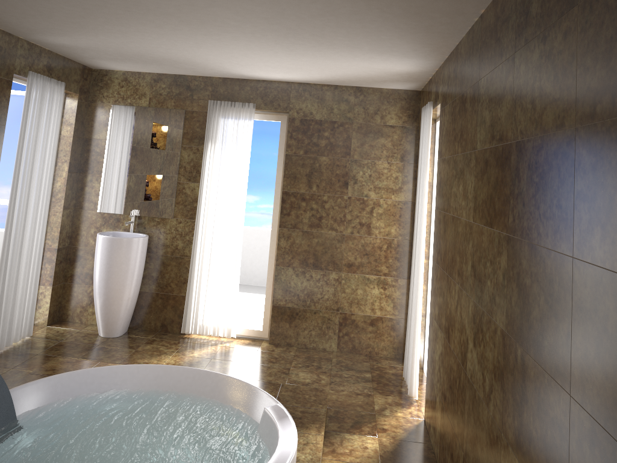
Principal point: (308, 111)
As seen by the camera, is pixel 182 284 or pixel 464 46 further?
pixel 182 284

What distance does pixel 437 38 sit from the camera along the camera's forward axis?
3248mm

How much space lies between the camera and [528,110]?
6.14 ft

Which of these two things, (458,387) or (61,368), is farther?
(61,368)

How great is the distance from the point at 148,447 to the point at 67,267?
278 centimetres

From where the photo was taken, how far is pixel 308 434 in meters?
2.99

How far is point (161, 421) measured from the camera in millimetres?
3080

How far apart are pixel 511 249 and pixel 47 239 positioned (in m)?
4.49

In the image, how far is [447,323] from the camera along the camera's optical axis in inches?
119

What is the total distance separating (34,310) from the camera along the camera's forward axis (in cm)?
452

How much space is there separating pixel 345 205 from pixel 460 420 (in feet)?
8.34

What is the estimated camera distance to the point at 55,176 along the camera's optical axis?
16.5 feet

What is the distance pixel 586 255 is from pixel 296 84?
13.0ft

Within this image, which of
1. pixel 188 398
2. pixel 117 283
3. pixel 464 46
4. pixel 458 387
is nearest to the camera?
pixel 458 387

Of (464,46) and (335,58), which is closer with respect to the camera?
(464,46)

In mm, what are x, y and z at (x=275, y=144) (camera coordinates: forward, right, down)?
(21147, -1358, 1353)

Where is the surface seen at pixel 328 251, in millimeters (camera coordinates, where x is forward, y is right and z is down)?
(4938, 191, 1327)

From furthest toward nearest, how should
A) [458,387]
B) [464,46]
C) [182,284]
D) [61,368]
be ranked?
[182,284]
[61,368]
[464,46]
[458,387]

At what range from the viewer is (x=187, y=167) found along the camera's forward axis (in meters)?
5.15

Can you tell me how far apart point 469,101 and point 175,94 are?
3.28 meters

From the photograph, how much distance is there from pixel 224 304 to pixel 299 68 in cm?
235

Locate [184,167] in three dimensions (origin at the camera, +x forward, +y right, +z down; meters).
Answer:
(5.15, -1.23, 0.55)

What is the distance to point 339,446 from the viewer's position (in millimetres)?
3122
